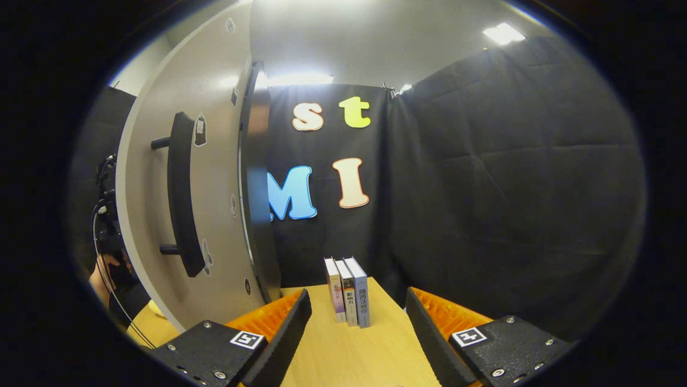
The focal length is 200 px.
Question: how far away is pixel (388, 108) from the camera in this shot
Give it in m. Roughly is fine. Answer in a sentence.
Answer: The estimated depth of pixel (388, 108) from the camera is 1.18 m.

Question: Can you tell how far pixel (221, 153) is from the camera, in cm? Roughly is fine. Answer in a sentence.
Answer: From the viewpoint of this photo, pixel (221, 153) is 30 cm away.

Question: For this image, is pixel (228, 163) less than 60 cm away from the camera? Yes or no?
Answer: yes

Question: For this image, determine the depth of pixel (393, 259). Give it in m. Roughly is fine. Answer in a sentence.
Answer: The distance from the camera to pixel (393, 259) is 0.99 m.

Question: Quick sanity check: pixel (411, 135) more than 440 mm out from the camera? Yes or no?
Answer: yes

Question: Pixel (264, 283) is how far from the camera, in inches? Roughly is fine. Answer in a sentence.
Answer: The distance between the lens and pixel (264, 283) is 16 in.

